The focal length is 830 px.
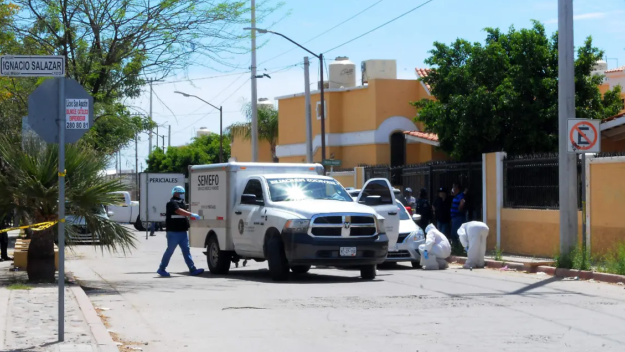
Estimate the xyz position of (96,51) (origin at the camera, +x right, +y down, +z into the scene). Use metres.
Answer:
(-3.98, -2.28, 15.34)

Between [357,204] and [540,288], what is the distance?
376 centimetres

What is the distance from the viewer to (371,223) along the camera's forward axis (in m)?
15.0

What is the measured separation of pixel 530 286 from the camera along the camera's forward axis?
1393cm

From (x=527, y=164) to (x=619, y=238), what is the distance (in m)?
3.78

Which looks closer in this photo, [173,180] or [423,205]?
[423,205]

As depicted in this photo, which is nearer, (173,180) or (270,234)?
(270,234)

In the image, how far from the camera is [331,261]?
14.5 meters

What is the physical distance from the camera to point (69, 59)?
15317 mm

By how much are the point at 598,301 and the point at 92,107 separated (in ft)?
24.0

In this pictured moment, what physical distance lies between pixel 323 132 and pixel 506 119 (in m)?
8.87

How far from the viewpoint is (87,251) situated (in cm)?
2659

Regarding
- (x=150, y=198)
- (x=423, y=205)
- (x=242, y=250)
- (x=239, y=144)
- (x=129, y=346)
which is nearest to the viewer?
(x=129, y=346)

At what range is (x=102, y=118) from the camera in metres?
17.6

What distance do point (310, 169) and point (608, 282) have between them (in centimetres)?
647

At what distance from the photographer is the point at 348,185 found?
3333 centimetres

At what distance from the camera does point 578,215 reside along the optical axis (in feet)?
60.1

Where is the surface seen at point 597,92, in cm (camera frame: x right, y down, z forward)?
(878, -256, 2557)

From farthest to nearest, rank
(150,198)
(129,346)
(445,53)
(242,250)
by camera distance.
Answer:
(150,198) > (445,53) > (242,250) > (129,346)

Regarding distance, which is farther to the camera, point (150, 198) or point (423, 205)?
point (150, 198)

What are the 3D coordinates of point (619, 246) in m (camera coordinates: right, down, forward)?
(5.80, 1.33, 15.63)

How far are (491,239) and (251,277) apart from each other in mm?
8130

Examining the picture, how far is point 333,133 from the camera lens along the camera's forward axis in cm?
4246
